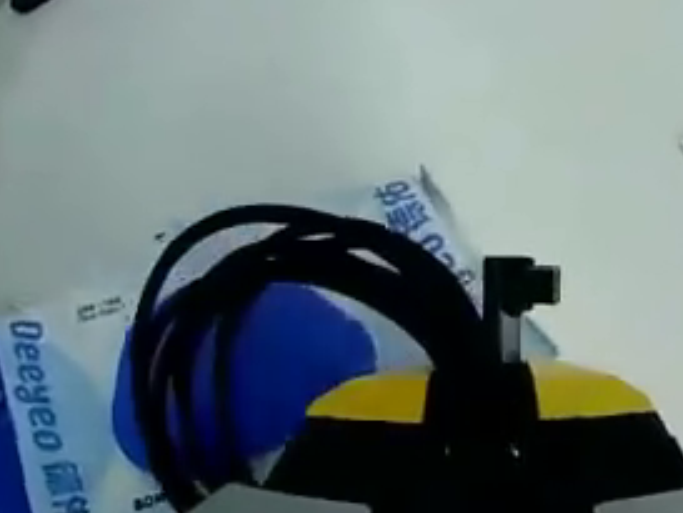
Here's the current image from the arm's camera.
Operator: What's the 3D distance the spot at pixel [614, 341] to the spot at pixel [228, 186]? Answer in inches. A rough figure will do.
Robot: 8 inches
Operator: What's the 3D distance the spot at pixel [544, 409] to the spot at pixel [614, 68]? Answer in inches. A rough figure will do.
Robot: About 10 inches apart.
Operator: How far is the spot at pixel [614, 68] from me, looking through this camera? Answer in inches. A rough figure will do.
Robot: Roughly 10 inches from the viewpoint.
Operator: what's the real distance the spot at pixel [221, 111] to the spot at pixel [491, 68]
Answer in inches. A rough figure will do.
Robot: 6 inches or so.
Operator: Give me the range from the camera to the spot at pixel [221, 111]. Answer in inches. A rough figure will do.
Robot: It's roughly 12 inches from the lens.
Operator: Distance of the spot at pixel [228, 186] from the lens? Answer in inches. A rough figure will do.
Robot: 11 inches, roughly.
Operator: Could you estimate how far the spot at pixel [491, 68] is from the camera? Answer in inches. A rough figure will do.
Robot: Roughly 11 inches from the viewpoint.
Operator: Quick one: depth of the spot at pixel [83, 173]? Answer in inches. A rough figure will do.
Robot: It's 12 inches away.
